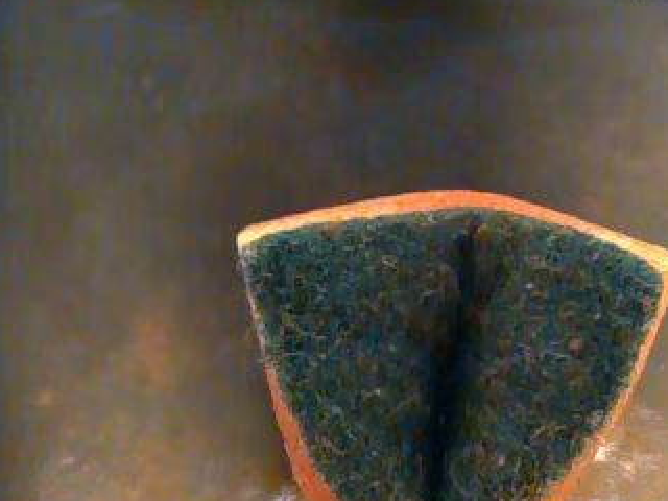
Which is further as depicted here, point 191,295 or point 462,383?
point 191,295

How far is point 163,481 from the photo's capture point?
0.15m

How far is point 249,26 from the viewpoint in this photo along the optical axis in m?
0.15

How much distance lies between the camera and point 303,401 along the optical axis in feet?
0.26

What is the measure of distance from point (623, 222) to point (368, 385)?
0.299ft

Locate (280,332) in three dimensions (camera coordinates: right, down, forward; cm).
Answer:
(-0.6, 1.0, 8.0)

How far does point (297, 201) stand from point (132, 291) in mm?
39

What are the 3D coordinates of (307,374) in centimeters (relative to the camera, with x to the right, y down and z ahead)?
(-0.3, 1.4, 7.9)

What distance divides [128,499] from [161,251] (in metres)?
0.05

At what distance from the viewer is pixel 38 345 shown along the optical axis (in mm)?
149

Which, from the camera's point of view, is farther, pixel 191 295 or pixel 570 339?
pixel 191 295

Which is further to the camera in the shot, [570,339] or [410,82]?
[410,82]

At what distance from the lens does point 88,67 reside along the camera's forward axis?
151mm

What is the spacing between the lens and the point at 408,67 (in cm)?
14.8

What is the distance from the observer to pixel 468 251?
80 mm

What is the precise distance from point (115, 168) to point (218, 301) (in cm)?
3.5

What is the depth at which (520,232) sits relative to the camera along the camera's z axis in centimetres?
7.8

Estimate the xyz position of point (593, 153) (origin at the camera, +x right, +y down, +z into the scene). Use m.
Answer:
(0.057, -0.022, 0.145)

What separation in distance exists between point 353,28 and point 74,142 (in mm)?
63

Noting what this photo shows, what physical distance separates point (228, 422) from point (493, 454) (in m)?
0.08

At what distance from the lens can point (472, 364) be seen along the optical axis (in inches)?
3.09
